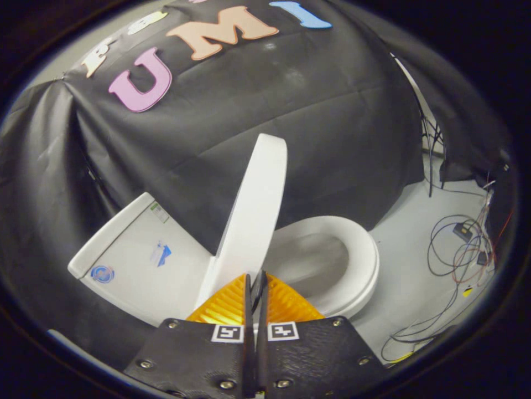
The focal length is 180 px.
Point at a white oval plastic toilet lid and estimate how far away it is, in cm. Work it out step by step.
Pixel: (251, 222)
Edge pixels: (228, 219), (272, 236)
Size in pixels = √((272 − 228)² + (236 − 219)²) = 47 px
True size ≈ 3.6 cm
Distance = focal length × true size ÷ size in pixels = 180 × 3.6 ÷ 47 = 13.8 cm
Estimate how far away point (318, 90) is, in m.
0.47
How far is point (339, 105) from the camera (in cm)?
48.1
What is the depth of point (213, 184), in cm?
70.6
